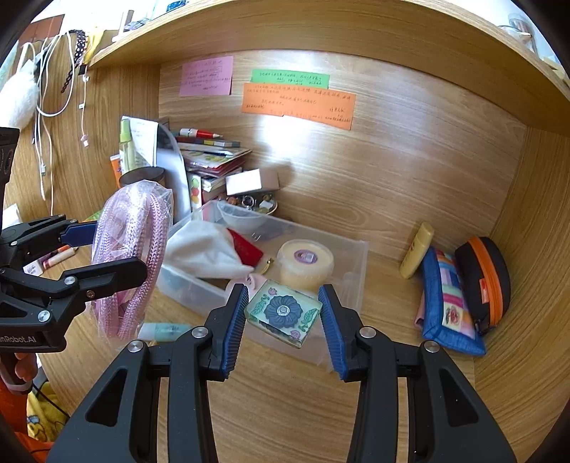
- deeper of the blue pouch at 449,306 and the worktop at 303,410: blue pouch
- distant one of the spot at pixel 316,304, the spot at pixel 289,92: spot at pixel 289,92
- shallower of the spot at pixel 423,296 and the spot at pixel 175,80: spot at pixel 423,296
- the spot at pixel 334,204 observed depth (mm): 400
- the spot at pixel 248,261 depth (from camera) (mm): 336
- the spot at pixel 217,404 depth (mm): 170
